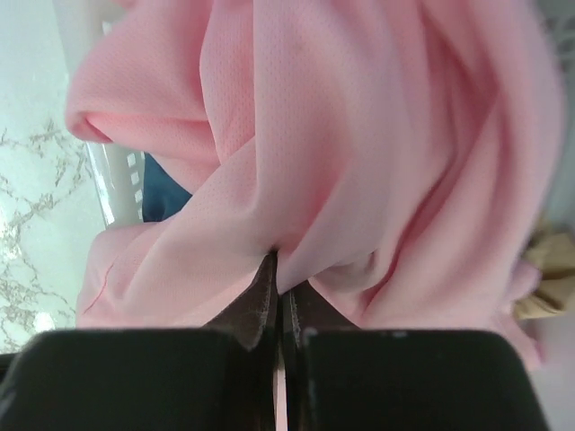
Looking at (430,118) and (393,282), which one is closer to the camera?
(430,118)

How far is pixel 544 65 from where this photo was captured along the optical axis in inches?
4.60

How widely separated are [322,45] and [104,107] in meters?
0.080

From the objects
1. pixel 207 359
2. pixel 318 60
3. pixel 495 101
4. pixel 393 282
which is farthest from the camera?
pixel 393 282

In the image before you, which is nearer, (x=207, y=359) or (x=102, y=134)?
(x=207, y=359)

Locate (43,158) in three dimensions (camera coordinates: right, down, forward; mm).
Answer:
(-193, -46, 276)

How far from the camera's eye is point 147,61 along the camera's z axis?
0.394 ft

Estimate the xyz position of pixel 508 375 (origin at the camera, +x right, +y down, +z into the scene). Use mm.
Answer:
(20, 14, 31)

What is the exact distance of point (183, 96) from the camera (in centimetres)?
12.4

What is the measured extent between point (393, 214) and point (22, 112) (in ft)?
0.930

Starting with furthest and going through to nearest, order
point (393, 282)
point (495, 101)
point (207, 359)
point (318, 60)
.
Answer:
point (393, 282)
point (495, 101)
point (318, 60)
point (207, 359)

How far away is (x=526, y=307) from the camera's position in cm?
20.8

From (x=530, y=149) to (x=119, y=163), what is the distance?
0.273 metres

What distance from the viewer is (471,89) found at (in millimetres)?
128

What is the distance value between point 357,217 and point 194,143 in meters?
0.068

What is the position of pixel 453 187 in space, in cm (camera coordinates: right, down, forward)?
(6.5, -1.1, 13.7)

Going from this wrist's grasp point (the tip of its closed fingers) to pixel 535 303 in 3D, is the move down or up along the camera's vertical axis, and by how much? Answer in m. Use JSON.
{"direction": "down", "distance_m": 0.030}

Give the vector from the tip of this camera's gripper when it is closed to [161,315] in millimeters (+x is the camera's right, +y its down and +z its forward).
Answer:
(-52, 22, 2)

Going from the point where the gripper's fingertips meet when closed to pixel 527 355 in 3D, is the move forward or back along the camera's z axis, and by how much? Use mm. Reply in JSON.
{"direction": "forward", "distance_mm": 88}

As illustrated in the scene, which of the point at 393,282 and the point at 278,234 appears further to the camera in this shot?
the point at 393,282

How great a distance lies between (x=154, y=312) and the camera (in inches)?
5.93

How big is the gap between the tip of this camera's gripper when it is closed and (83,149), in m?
0.215

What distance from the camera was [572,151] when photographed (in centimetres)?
20.3

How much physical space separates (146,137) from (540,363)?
0.287 m

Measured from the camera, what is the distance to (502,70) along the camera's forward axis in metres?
0.118

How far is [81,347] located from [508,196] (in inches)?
5.67

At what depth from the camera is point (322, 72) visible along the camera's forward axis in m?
0.101
